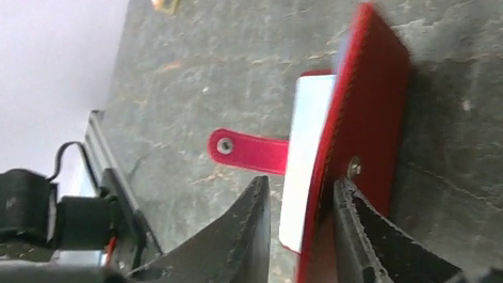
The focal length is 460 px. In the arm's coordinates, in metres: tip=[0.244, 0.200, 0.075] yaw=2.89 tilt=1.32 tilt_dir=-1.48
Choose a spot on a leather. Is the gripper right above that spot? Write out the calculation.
Leather: pixel (360, 136)
Spot straight below the gripper: (436, 199)
Offset right in the picture ~ 0.007 m (measured in the arm's xy plane; from this camera angle, the point appears left of the landing spot)
Offset up in the picture ~ 0.017 m
Picture right, in the arm's axes = (cos(yaw), sin(yaw)) = (cos(2.89), sin(2.89)) = (-0.969, 0.249)
Picture up, in the arm's axes = (-sin(yaw), cos(yaw)) = (-0.249, -0.969)
Move = offset right * picture right + offset up * picture up = 0.007 * (-0.969, 0.249) + 0.017 * (-0.249, -0.969) = (-0.011, -0.015) m
Target = tip + move = (0.244, 0.200) + (-0.011, -0.015) = (0.233, 0.185) m
Distance to move = sqrt((-0.011)**2 + (-0.015)**2) = 0.019 m
Lined up (within 0.02 m)? 0.019 < 0.02, so yes
